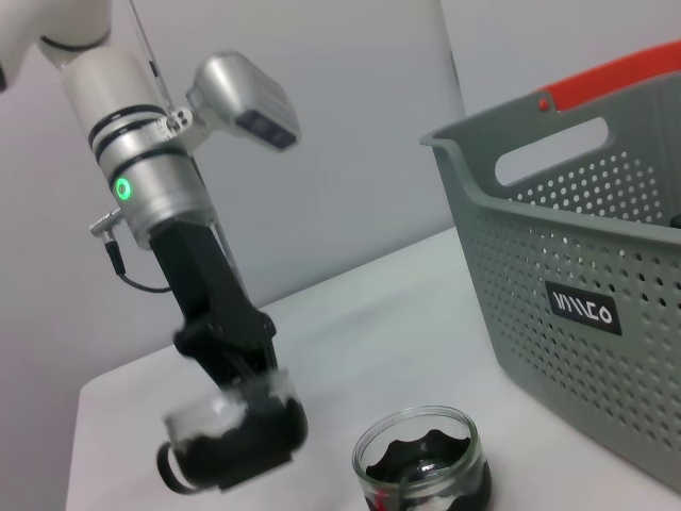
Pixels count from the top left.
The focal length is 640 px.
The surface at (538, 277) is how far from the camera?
38.2 cm

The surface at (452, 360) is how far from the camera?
56.0 cm

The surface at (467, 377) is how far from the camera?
52.9 cm

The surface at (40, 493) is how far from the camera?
84.7 cm

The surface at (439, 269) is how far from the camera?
77.0 cm

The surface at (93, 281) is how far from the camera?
80.7 cm

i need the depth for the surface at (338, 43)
82.3 cm

